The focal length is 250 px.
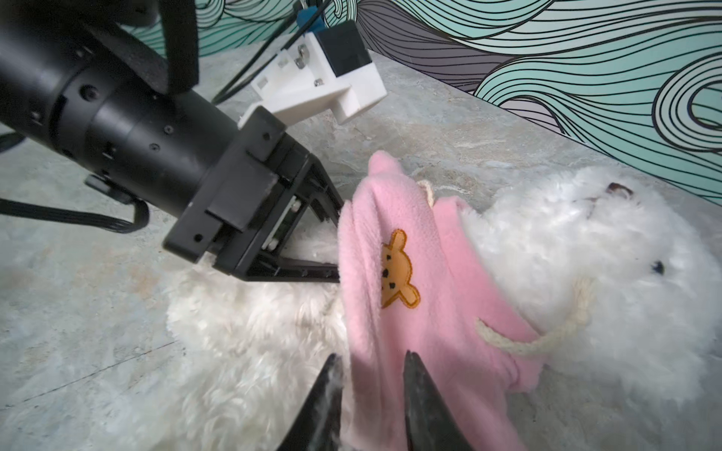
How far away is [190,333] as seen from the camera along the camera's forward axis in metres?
0.153

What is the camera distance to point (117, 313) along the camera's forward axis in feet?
0.651

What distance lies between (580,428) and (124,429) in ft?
0.948

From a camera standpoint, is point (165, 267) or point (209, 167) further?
point (165, 267)

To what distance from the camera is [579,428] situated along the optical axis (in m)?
0.164

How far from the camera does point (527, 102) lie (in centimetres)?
41.8

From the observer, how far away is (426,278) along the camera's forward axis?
13.7 centimetres

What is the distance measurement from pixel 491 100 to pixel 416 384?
19.49 inches

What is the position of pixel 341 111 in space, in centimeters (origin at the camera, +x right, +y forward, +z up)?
(-1.9, 16.5, 6.7)

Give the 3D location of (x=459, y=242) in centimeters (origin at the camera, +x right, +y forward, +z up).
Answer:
(5.0, 14.5, -1.1)

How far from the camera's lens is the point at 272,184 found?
0.357ft

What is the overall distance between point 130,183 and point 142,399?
14.3 centimetres

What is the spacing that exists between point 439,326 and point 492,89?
0.449m

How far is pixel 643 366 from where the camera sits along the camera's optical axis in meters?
0.120

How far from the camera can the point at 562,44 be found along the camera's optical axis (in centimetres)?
35.8

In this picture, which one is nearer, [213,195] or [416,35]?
[213,195]

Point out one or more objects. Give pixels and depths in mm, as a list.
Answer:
- pink shirt (449,273): 142 mm

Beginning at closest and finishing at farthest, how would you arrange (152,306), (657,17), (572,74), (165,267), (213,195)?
(213,195) < (152,306) < (165,267) < (657,17) < (572,74)
